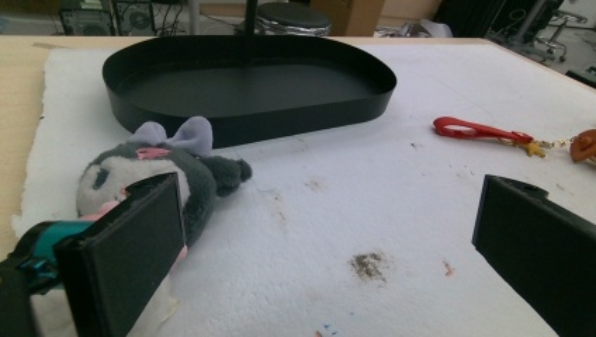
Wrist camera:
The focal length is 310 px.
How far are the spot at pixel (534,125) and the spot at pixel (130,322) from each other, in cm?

Best guess: 48.2 centimetres.

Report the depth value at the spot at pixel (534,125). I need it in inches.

15.4 inches or so.

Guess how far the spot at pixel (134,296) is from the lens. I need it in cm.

That's 6.7 centimetres.

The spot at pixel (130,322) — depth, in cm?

That's 6.5 centimetres.

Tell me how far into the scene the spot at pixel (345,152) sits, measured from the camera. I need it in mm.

Maybe 275 millimetres.

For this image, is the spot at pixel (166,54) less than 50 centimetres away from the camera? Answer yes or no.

Yes.

